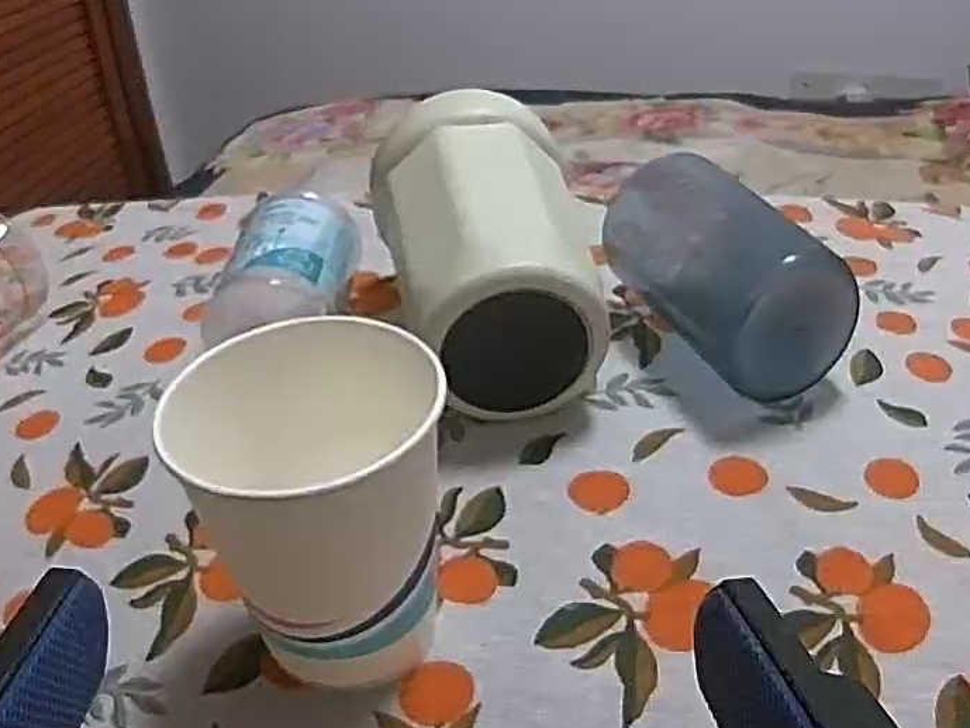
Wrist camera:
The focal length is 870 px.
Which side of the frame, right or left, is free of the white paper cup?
right
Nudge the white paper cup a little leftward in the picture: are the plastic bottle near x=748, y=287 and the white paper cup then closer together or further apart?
further apart
